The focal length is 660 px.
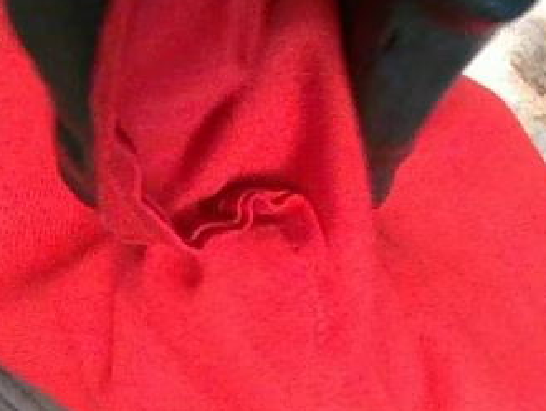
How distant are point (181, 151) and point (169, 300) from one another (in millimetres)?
20

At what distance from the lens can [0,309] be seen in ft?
0.410

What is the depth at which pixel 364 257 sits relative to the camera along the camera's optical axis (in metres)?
0.072

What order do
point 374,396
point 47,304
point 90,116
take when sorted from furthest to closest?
1. point 47,304
2. point 374,396
3. point 90,116

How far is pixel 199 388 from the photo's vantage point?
91 millimetres

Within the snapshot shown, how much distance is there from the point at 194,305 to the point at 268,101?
2.5 centimetres

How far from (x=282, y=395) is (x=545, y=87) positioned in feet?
2.726

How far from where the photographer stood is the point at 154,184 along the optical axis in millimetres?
65

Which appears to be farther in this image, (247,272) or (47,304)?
(47,304)

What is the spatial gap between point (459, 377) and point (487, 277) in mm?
29

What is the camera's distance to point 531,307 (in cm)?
14.4

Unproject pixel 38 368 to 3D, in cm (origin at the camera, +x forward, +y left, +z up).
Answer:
(13.1, 4.9, -3.4)

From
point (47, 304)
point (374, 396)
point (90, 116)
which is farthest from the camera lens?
point (47, 304)

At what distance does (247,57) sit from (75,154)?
19 mm

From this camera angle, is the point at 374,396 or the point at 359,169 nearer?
the point at 359,169

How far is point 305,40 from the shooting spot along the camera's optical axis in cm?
6.3

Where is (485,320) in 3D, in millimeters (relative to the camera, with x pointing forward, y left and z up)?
(128, -40, -22)

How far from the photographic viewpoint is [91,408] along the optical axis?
12.1cm

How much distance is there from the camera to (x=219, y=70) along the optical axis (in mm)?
62

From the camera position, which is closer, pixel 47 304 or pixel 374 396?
pixel 374 396

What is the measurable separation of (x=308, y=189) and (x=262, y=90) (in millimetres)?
11

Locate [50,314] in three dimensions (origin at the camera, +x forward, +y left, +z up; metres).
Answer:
(0.116, 0.041, -0.020)

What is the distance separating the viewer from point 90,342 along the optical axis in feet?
0.361
